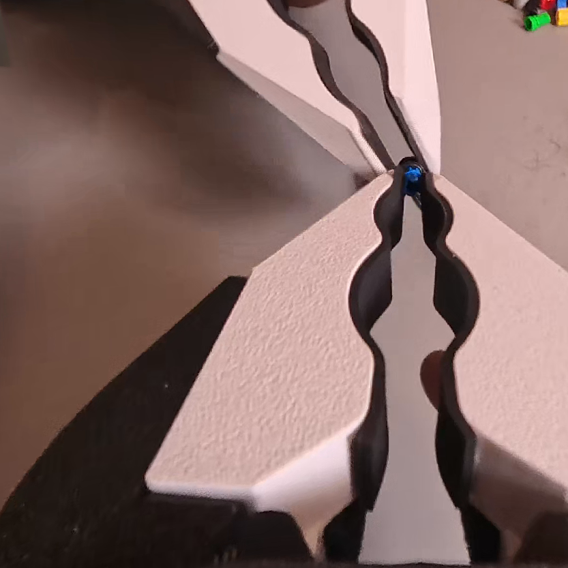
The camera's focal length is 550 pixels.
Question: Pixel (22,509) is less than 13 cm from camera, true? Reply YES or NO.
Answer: YES

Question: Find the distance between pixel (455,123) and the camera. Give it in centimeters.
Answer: 22.4

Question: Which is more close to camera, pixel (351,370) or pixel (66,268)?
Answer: pixel (351,370)

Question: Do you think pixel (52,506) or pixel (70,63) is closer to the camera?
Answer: pixel (52,506)

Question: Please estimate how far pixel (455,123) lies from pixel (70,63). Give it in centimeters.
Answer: 19.6

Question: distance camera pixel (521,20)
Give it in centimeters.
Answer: 23.7

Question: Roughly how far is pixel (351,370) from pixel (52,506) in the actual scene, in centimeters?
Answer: 3.7

